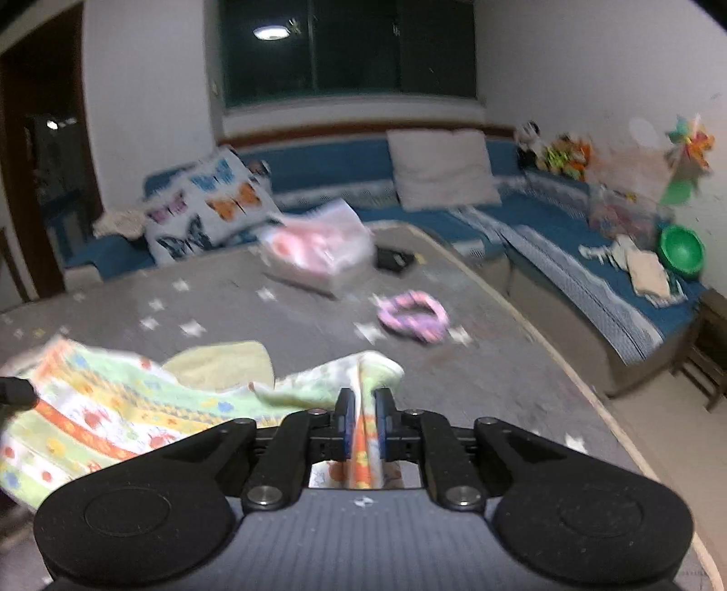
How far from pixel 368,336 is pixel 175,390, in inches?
7.2 inches
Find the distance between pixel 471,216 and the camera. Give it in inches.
64.0 inches
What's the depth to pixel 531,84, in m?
1.737 meters
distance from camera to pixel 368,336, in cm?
32.4 centimeters
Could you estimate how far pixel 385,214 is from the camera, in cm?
168.4 centimeters
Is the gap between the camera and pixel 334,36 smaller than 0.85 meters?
No
